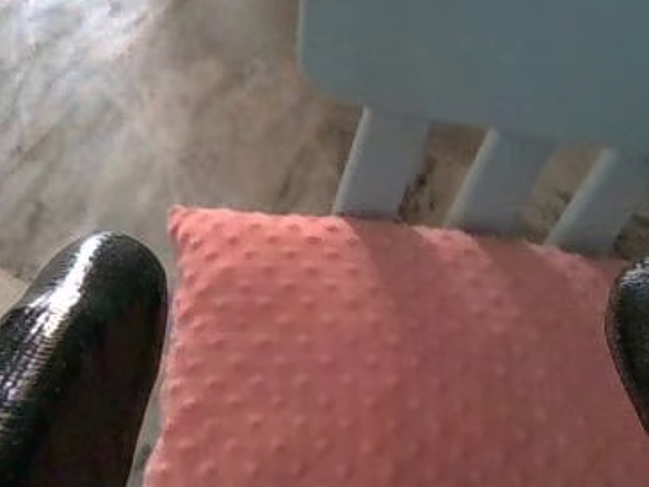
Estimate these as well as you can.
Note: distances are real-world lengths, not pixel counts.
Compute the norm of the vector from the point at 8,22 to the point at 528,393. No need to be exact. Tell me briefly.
884 millimetres

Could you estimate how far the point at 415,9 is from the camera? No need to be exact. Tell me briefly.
Depth: 396 millimetres.

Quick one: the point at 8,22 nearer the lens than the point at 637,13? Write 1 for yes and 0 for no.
0

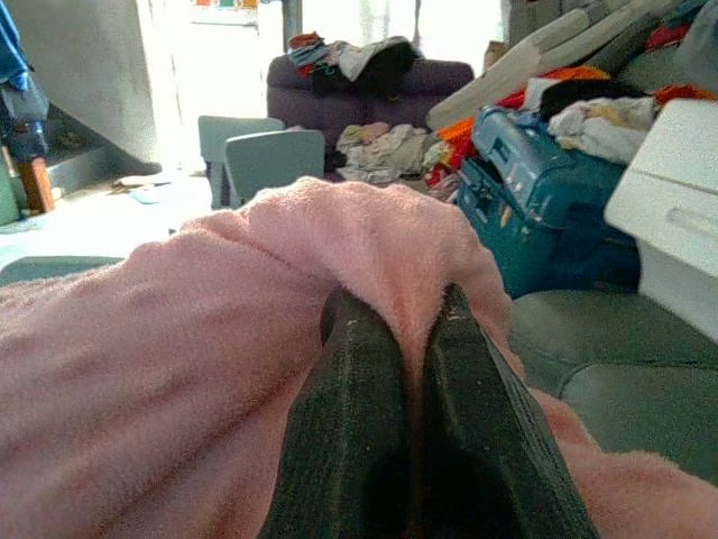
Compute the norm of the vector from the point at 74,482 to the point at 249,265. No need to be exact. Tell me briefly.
52 millimetres

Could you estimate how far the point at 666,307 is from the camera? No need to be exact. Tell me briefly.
Depth: 657 millimetres.

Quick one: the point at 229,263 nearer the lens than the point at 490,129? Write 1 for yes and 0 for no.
1

